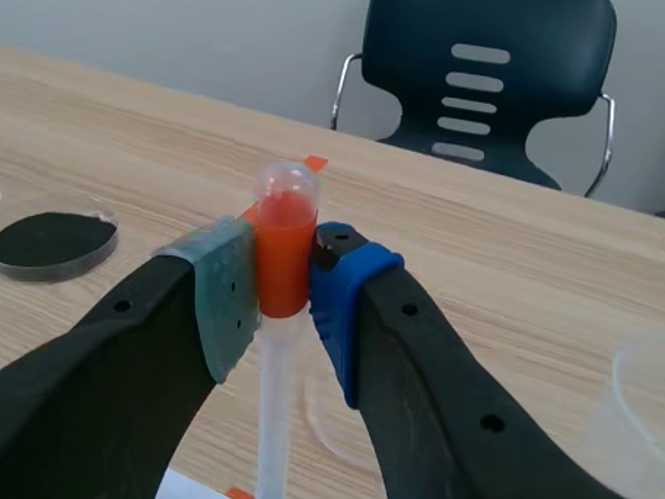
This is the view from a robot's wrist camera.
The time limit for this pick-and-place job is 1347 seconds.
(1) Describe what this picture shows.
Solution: A gripper with black fingers holds a clear plastic dropper-like object with an orange section above a light wooden table, with a dark chair and a pale wall behind.
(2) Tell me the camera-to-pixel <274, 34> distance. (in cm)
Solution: Depth: 122.4 cm.
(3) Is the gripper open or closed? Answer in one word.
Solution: Closed
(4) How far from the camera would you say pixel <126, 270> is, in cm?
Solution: Somewhere near 38.6 cm.
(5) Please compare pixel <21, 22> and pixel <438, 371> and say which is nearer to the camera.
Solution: Pixel <438, 371>.
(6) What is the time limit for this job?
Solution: 1347 seconds
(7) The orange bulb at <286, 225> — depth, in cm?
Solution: 11.4 cm from the camera.
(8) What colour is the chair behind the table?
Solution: Dark navy or black
